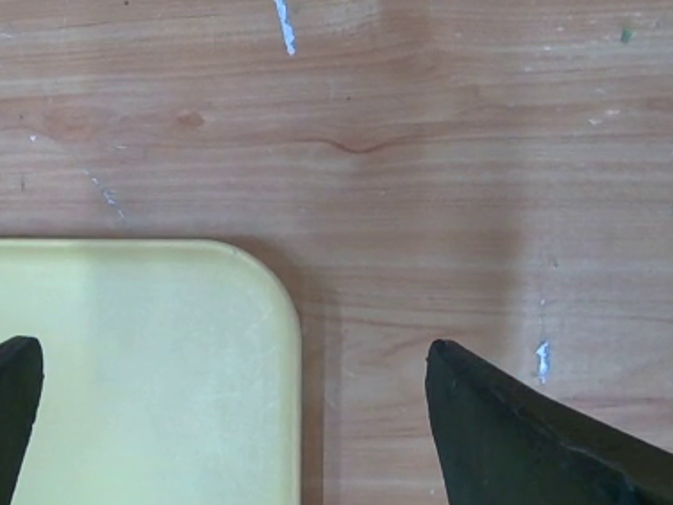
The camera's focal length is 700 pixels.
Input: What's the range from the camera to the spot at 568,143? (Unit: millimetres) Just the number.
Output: 226
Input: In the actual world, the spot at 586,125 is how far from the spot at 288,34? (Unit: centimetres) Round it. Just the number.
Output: 10
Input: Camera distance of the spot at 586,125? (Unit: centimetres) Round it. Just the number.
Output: 23
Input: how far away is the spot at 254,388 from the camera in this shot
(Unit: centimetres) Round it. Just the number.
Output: 24
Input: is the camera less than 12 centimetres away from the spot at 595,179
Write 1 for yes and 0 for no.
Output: 0
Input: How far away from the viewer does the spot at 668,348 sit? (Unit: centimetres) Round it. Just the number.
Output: 22
